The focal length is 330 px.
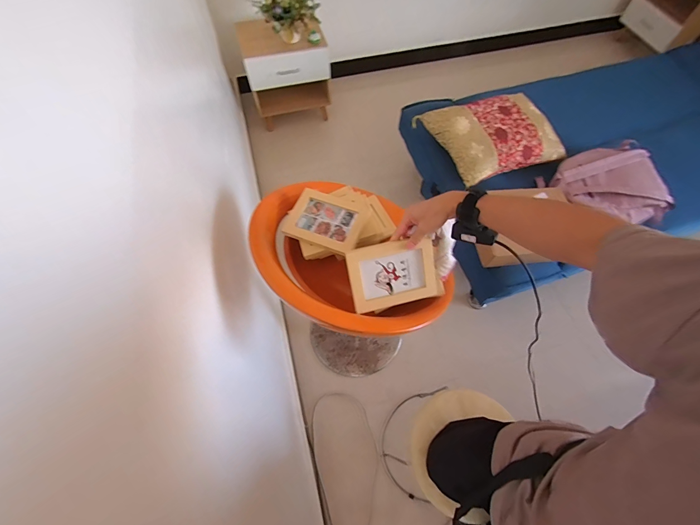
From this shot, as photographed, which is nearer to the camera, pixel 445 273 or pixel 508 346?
pixel 445 273

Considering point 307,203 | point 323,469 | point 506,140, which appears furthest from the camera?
point 506,140

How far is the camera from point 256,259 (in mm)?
600

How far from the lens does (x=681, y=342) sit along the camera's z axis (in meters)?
0.215

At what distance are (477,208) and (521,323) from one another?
0.945 m

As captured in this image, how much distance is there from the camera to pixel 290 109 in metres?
1.838

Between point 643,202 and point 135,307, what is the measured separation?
1579 millimetres

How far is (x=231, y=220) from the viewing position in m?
0.842

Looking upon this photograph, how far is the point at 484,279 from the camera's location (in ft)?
4.020

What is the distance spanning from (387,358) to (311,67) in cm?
142.1

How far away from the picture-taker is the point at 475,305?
4.674 ft

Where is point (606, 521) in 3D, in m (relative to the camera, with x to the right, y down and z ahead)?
(0.201, 0.203, 0.252)

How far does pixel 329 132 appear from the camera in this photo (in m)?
1.969

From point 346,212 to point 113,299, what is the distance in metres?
0.430

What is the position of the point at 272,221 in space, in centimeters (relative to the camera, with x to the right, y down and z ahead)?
(-15.6, -8.3, 68.1)

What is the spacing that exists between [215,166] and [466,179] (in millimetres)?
885

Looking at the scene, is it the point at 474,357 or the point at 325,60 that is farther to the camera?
the point at 325,60

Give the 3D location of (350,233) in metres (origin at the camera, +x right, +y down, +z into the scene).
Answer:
(0.003, -0.058, 0.685)

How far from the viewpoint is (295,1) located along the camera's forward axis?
1.384 meters

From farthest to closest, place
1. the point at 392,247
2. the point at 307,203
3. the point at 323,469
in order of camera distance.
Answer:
the point at 323,469, the point at 307,203, the point at 392,247

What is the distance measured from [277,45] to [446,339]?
1515 millimetres

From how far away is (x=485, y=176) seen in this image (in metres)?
1.244

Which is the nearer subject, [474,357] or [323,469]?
[323,469]
